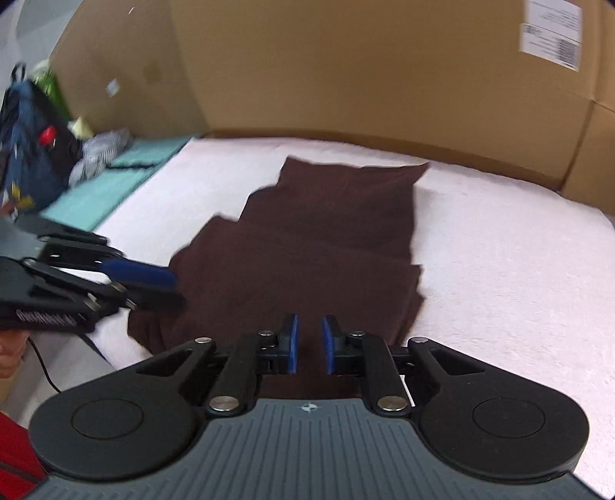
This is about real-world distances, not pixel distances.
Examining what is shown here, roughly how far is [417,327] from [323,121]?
0.35 metres

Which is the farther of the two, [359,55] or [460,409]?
[359,55]

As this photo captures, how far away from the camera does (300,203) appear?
330mm

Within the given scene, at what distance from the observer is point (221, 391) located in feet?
0.20

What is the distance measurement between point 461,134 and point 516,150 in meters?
0.08

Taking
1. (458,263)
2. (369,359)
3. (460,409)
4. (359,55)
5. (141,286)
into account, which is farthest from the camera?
(359,55)

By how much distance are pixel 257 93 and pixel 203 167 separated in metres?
0.17

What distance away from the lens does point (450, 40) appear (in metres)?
0.24

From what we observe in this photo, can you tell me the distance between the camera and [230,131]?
1.748 feet

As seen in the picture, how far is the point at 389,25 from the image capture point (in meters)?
0.26

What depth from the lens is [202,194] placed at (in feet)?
1.36

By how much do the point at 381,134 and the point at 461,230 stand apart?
0.20 m

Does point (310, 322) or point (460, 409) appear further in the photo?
point (310, 322)

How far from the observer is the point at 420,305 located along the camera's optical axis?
0.756 ft

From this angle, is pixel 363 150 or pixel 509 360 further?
pixel 363 150

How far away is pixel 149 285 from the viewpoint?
19.1 centimetres

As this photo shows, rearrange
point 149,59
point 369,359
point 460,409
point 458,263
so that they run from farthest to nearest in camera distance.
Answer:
1. point 149,59
2. point 458,263
3. point 369,359
4. point 460,409

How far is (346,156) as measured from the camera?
42.2 centimetres

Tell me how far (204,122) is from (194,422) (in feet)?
2.17

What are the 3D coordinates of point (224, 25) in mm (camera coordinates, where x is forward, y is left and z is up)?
(332, 141, 364)

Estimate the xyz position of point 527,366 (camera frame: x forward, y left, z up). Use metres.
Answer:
(0.172, -0.175, -0.091)

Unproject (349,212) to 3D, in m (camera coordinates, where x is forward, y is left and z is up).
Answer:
(0.307, -0.040, 0.045)

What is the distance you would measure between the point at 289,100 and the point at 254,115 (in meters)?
0.09
